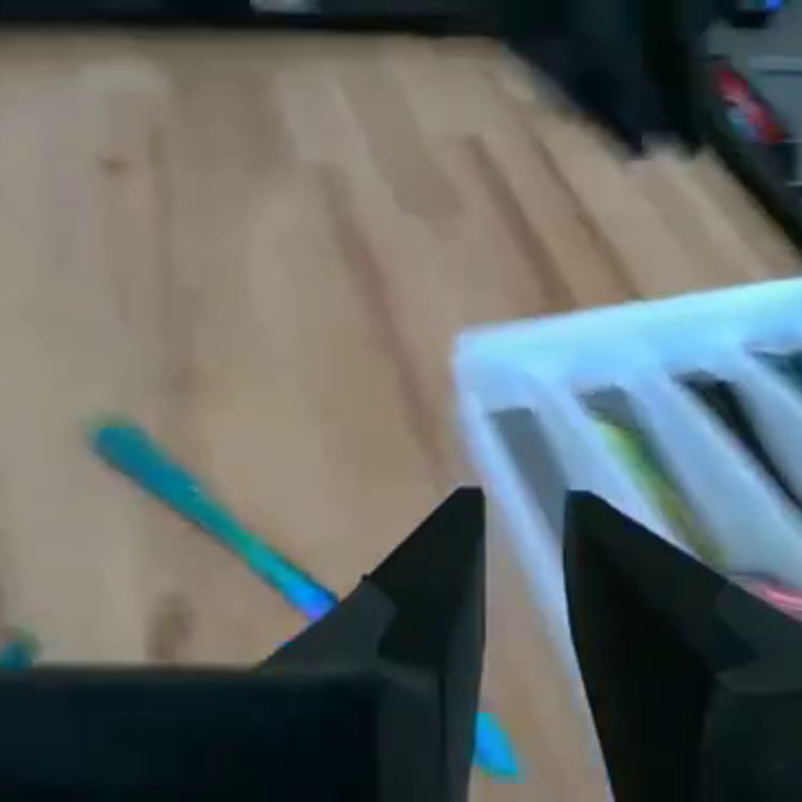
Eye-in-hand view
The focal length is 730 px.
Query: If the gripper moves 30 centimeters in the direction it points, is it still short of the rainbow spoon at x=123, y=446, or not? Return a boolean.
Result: False
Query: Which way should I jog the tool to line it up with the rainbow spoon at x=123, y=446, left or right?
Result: For the rainbow spoon at x=123, y=446, it's left.
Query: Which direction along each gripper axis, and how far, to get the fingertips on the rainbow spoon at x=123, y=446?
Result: The gripper should go 15.8 centimeters left, 7.6 centimeters down and 19.3 centimeters forward.
